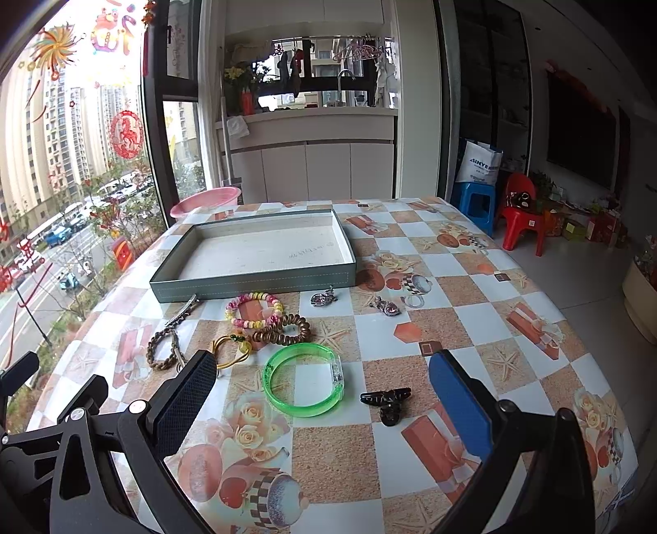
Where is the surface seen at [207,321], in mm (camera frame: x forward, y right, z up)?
(287, -141, -51)

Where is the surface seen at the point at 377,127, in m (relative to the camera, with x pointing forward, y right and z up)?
(1.361, 0.355, 0.968)

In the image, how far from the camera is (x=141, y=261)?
40.8 cm

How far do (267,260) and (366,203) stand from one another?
1.107 ft

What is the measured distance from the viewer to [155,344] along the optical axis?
25.2cm

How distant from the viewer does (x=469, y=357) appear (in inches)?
8.74

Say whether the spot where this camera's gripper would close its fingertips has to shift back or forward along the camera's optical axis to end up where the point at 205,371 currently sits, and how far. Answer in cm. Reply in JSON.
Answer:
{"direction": "back", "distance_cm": 3.5}

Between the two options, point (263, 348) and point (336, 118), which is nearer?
point (263, 348)

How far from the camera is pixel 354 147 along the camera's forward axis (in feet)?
4.758

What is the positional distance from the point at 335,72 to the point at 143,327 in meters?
2.213

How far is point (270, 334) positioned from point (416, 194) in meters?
1.547

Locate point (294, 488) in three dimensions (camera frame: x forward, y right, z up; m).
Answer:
(0.136, -0.020, -0.150)

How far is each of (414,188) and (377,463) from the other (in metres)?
1.609

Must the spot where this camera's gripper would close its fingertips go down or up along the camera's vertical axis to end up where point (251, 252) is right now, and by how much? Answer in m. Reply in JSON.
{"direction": "up", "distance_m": 0.084}

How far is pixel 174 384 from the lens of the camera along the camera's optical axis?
0.076 metres

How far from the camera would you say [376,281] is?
341mm

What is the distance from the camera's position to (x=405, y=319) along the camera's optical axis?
0.277 metres

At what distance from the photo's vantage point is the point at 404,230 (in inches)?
18.58

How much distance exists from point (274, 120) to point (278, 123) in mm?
32

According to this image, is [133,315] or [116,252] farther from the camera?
[116,252]

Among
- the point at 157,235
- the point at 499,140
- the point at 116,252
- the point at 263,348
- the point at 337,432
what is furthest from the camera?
the point at 499,140

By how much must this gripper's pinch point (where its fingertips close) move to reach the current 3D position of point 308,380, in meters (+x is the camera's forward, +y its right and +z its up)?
(0.090, -0.013, -0.055)

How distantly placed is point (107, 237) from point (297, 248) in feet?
3.053

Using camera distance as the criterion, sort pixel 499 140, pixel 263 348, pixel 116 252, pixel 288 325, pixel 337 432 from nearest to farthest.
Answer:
pixel 337 432 → pixel 263 348 → pixel 288 325 → pixel 116 252 → pixel 499 140

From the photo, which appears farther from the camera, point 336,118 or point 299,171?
point 299,171

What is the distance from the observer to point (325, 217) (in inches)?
19.21

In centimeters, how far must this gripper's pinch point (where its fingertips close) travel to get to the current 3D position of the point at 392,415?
10.1
